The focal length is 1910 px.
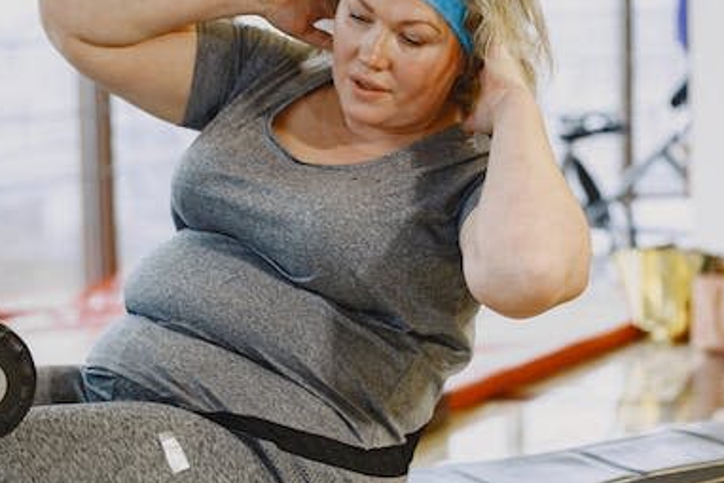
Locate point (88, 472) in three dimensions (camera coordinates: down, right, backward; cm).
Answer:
(21, -25, -176)

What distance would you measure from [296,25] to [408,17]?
0.24 m

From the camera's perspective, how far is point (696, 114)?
18.8ft

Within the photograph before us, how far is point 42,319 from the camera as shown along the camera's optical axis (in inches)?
204

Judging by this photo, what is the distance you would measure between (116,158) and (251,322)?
13.4 feet

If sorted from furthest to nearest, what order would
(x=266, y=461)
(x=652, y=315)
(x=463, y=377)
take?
(x=652, y=315)
(x=463, y=377)
(x=266, y=461)

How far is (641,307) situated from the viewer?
5.18m

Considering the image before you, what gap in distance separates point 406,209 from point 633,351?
10.5ft

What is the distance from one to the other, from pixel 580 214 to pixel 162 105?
55 cm

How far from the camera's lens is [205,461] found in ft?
6.02

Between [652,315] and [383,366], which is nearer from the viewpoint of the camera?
[383,366]

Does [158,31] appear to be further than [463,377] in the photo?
No

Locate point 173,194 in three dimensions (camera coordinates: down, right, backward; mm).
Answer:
(-52, -206, -2083)

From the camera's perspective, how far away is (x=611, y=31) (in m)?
8.01

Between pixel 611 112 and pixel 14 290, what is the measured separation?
9.88ft

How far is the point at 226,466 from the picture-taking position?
6.06 ft

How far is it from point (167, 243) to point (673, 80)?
6457mm

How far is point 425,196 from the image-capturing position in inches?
76.5

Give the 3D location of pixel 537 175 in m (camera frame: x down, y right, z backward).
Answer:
(-0.06, 0.17, -1.84)

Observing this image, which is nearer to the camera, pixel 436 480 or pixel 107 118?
pixel 436 480

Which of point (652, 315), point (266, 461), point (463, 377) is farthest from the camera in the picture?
point (652, 315)

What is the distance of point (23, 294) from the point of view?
595 centimetres

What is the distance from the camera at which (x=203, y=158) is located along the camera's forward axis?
204 centimetres
